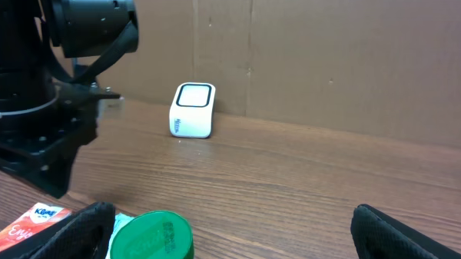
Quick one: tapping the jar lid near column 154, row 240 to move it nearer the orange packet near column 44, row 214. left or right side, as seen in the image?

right

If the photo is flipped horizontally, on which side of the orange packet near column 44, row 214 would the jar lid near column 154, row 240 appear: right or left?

left

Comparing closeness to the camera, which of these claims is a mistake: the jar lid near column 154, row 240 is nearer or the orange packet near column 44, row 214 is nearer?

the orange packet is nearer

